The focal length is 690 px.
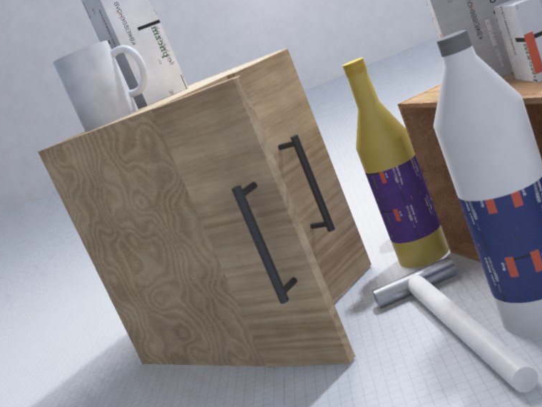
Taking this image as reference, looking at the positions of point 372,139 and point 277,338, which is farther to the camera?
point 372,139

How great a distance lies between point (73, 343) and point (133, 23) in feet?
2.028

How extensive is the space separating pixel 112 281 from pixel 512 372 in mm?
587

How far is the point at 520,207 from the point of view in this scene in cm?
65.5

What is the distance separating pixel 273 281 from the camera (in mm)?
749

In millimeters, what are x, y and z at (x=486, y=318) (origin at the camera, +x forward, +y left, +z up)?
(767, -242, -129)

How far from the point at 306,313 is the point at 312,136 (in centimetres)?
29.4

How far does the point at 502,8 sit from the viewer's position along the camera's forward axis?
72.8 centimetres

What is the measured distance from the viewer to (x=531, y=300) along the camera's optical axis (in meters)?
0.682

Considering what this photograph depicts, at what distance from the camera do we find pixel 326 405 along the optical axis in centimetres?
73.0

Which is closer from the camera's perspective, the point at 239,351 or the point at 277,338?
the point at 277,338

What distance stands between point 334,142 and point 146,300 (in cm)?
126.4

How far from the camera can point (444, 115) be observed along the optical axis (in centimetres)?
66.1

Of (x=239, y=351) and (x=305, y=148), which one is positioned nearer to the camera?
(x=239, y=351)

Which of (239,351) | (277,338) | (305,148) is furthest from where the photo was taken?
(305,148)

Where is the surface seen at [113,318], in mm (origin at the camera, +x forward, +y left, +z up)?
(1320, 303, -220)

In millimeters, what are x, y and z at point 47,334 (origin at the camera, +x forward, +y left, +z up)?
(1390, 452, -265)

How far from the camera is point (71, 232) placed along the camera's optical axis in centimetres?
249.0

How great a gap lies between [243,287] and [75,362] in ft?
1.584

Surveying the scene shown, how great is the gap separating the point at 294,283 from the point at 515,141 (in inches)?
11.17

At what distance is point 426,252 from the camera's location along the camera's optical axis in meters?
0.966

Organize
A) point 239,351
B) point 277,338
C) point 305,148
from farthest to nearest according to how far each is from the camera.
point 305,148 > point 239,351 > point 277,338

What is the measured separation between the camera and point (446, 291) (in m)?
0.868
